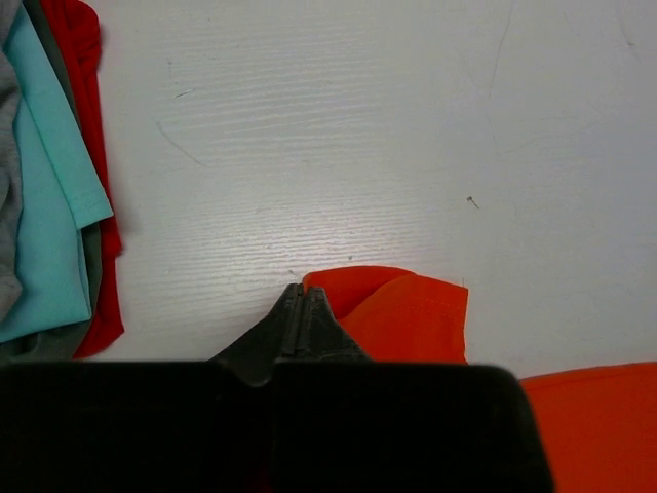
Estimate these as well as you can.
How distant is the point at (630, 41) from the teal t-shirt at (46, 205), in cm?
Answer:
Approx. 38.8cm
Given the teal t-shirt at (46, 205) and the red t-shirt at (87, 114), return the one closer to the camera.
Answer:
The teal t-shirt
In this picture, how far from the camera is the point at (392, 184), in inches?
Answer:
Approx. 10.1in
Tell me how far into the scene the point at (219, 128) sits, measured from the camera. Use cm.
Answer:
Approx. 24.9cm
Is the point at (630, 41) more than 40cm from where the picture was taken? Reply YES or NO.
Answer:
NO
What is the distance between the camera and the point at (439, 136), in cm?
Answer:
Approx. 26.4cm
